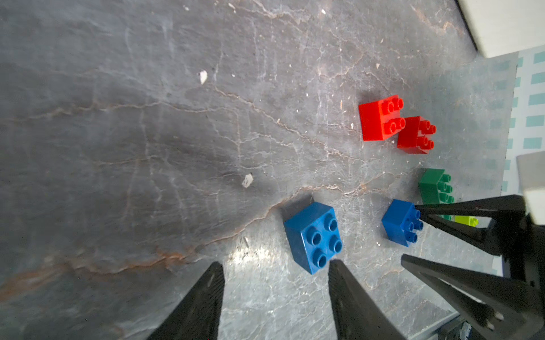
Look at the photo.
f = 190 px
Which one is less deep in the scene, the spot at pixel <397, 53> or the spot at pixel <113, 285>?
the spot at pixel <113, 285>

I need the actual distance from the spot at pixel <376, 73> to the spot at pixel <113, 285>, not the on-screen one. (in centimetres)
approximately 23.9 centimetres

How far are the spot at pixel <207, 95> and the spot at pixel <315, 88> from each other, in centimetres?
approximately 8.1 centimetres

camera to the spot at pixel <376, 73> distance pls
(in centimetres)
approximately 18.4 centimetres

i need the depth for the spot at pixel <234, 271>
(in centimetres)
approximately 11.6 centimetres

